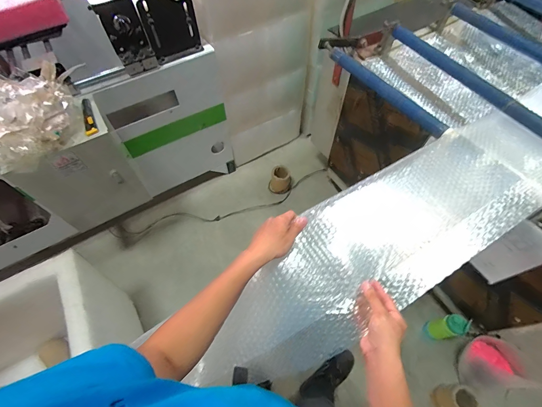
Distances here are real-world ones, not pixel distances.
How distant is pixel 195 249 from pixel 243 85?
0.838 meters

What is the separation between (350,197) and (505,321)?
0.821 metres

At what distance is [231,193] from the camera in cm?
159.2

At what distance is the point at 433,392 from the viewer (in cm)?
108.7

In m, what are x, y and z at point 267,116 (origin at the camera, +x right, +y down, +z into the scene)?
(-0.018, -0.457, 1.505)

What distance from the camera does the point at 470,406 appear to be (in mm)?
978

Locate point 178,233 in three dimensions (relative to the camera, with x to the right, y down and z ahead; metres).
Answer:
(-0.482, 0.156, 1.492)

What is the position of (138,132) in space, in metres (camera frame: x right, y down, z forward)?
(-0.535, -0.287, 1.160)

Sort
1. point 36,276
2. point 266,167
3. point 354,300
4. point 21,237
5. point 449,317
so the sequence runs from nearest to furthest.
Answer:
point 354,300
point 36,276
point 449,317
point 21,237
point 266,167

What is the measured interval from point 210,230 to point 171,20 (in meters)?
0.935

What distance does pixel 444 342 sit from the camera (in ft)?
3.805

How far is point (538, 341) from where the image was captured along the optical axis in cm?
87.5

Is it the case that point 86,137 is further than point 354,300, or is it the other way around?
point 86,137

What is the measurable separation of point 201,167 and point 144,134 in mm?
369

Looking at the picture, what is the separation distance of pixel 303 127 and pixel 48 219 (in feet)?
4.442

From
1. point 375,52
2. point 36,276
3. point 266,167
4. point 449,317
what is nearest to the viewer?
point 36,276

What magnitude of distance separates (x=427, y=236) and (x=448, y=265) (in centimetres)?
6.1

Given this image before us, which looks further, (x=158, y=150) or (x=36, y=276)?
(x=158, y=150)

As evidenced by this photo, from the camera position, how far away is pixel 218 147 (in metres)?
1.463

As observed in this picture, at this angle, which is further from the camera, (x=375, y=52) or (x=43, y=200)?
(x=43, y=200)

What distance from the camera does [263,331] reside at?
0.506 metres

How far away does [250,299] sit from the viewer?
0.518 meters

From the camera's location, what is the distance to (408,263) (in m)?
0.508
